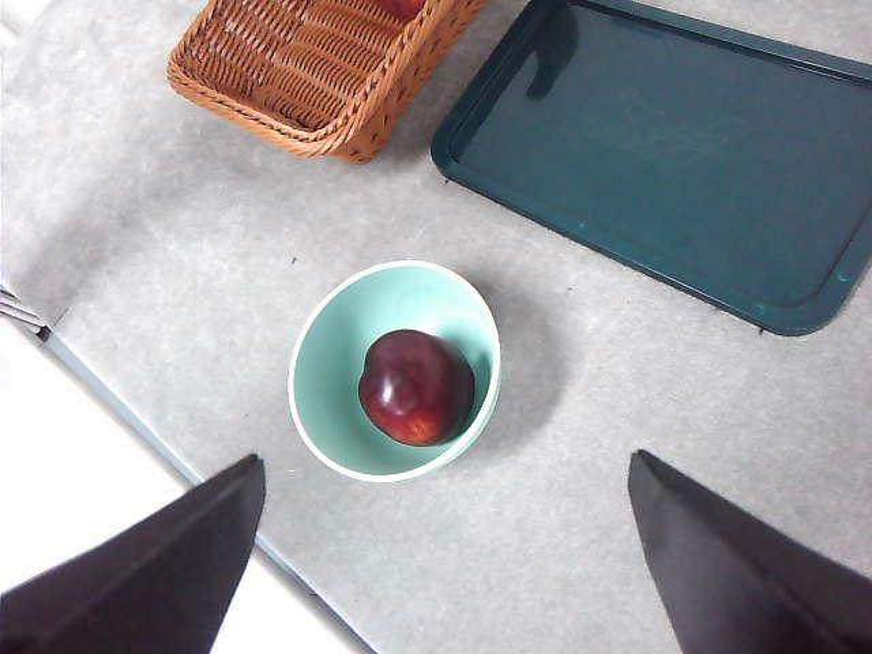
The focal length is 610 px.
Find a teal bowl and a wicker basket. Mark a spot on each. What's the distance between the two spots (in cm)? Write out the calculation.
Teal bowl: pixel (391, 296), depth ≈ 36.3 cm
Wicker basket: pixel (319, 75), depth ≈ 47.9 cm
Difference in the image plane ≈ 18.9 cm
Depth difference = 47.9 − 36.3 = 11.6 cm
Distance = √(difference in the image plane² + depth difference²) = √(18.9² + 11.6²) = 22.2 cm
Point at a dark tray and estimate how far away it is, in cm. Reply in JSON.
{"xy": [698, 150], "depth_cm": 36.3}
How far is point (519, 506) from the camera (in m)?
0.332
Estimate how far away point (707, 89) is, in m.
0.374
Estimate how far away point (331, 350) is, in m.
0.364
